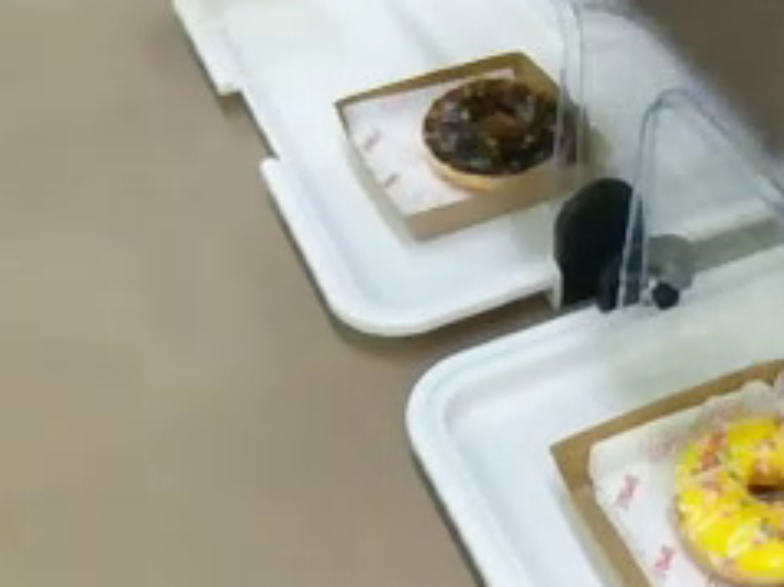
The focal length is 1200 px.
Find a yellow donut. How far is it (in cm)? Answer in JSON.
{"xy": [765, 486], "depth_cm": 55.1}
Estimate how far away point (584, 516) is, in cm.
57.5
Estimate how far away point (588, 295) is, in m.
0.652
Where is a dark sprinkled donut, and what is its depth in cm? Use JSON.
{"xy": [495, 123], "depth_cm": 75.2}
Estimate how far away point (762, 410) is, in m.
0.587
